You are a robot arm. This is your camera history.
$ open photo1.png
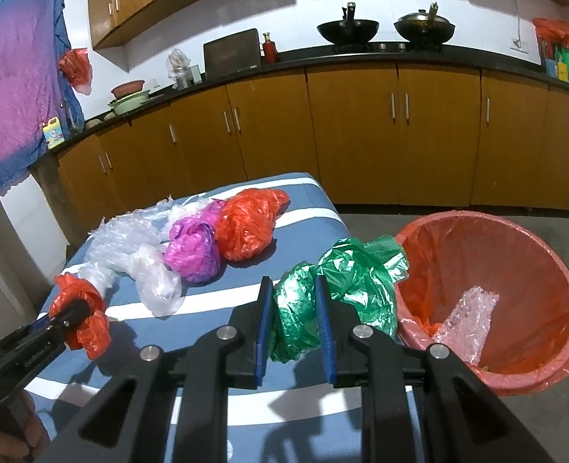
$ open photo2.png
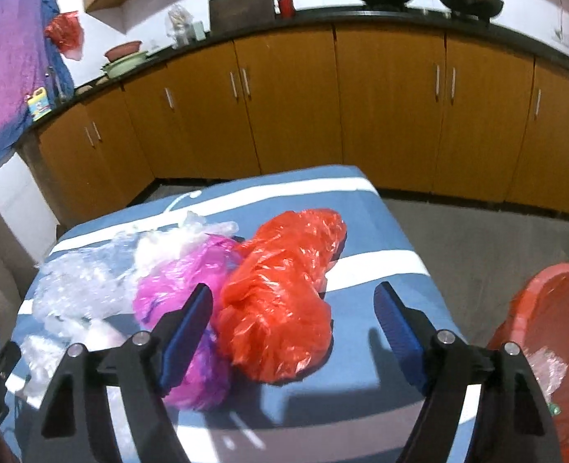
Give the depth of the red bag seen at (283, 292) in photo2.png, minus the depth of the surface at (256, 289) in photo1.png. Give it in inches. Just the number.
-5.2
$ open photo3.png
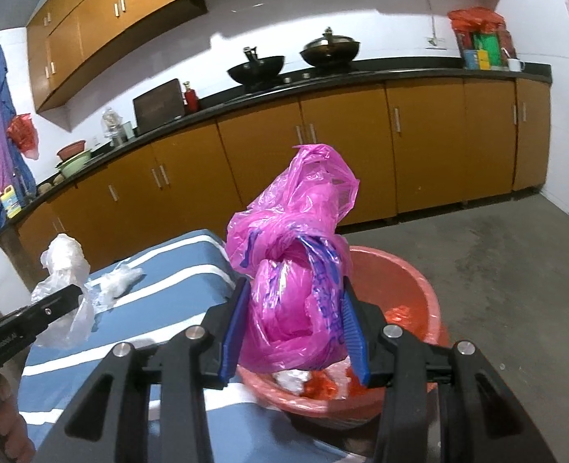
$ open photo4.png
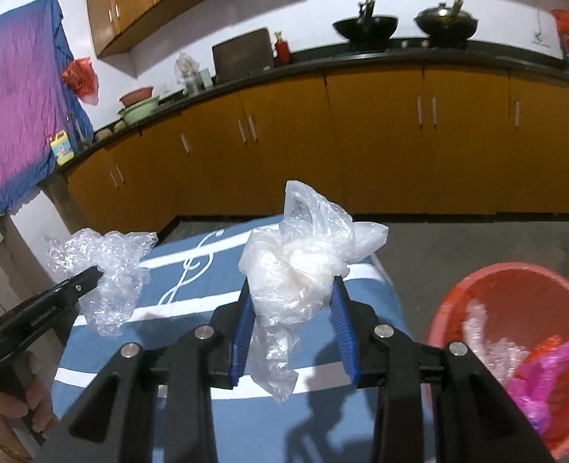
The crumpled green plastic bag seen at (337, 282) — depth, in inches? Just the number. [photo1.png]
4.7
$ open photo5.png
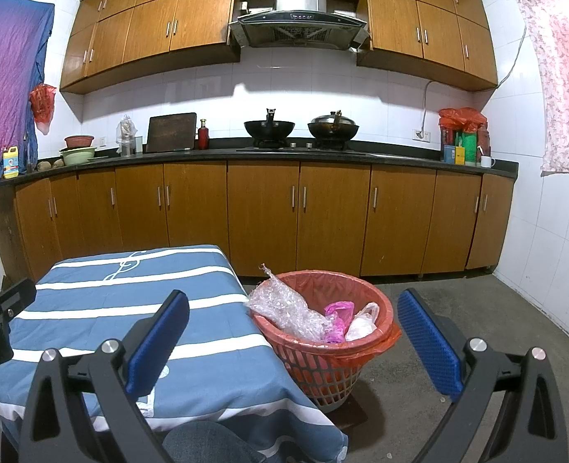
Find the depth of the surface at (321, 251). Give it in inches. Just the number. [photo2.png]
7.3
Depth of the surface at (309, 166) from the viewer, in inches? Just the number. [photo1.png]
44.8
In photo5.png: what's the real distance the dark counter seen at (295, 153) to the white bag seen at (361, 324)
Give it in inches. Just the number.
37.7
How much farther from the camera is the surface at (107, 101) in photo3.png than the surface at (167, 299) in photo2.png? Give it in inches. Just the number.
51.7
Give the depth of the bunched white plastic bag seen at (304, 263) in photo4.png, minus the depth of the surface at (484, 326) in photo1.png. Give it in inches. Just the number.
-6.0
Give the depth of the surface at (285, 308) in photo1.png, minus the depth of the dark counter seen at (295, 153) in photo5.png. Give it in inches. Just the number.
-43.3
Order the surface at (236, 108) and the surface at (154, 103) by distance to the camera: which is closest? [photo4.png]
surface at (236, 108)
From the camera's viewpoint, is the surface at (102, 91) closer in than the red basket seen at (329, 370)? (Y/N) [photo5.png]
N
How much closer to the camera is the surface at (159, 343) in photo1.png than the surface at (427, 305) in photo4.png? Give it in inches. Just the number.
20.3
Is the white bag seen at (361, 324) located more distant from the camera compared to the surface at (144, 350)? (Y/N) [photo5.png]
Y
